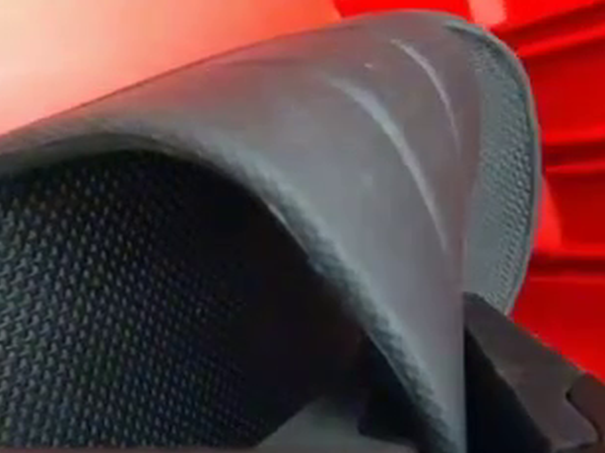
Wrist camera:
> Say the depth of the spot at pixel (444, 320). Use cm. Roughly is fine.
7
> Where along the depth axis is the spot at pixel (408, 390), counting from the camera? Use cm. Roughly is fine.
7
> Does the spot at pixel (475, 426) fall at a range of less than 10 cm from the camera? Return a boolean.
true
> How far away does the spot at pixel (410, 369) sit from the point where this was shot? Use cm. Roughly is fine.
6
